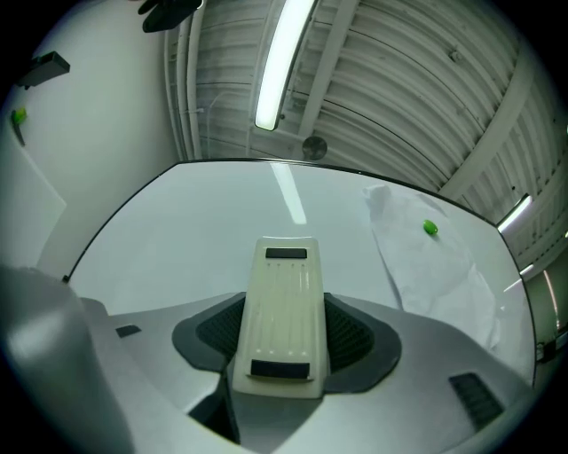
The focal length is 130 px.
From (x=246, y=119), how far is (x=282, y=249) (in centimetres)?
172.5

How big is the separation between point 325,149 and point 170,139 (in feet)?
6.443

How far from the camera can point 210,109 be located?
1182 mm

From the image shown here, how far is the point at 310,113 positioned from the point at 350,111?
1.258 ft

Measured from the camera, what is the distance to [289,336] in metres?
0.066

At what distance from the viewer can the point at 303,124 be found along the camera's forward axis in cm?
103.2

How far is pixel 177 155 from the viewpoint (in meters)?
1.516

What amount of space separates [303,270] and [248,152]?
5.270 ft

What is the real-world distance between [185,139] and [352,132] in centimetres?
190.1

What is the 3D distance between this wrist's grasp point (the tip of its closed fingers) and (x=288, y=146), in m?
1.564

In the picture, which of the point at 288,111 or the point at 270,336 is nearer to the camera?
the point at 270,336

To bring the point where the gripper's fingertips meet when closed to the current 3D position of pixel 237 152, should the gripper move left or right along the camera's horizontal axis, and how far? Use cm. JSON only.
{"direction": "left", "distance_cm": 61.3}

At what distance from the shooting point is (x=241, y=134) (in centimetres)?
139.0

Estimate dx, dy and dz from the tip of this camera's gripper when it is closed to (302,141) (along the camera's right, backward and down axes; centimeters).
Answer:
(16.5, -97.2, -81.7)

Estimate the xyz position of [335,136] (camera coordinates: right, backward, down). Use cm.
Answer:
(50.1, -113.7, -89.9)

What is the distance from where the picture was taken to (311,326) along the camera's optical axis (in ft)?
0.228

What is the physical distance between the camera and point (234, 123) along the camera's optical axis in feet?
4.289

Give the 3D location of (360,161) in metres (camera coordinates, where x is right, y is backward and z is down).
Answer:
(0.807, -1.230, -0.687)

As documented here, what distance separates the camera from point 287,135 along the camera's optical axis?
106.4cm

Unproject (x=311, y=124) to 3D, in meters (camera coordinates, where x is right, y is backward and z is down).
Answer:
(0.245, -1.016, -0.911)

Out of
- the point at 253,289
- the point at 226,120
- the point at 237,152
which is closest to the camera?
the point at 253,289

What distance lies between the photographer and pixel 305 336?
6.6cm

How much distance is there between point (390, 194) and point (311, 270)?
0.197m

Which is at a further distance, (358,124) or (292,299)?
(358,124)

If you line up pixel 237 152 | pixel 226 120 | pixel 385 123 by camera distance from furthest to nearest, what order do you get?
pixel 237 152 > pixel 226 120 > pixel 385 123

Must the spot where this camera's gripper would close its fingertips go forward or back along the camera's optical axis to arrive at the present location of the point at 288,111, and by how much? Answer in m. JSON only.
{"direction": "forward", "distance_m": 0.964}

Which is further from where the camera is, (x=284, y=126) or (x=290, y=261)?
(x=284, y=126)
